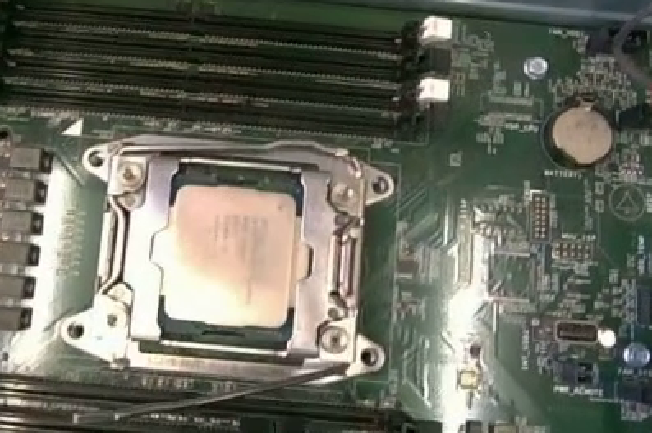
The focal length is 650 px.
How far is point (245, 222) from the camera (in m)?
0.206
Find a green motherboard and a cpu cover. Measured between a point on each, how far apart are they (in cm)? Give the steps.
Green motherboard: pixel (498, 291), depth ≈ 21.2 cm
Cpu cover: pixel (322, 245), depth ≈ 20.6 cm
Offset in the image plane ≈ 6.1 cm
Depth offset = 21.2 - 20.6 = 0.6 cm
Distance = √(offset in the image plane² + depth offset²) = √(6.1² + 0.6²) = 6.1 cm
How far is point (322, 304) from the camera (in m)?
0.204
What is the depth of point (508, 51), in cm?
22.5
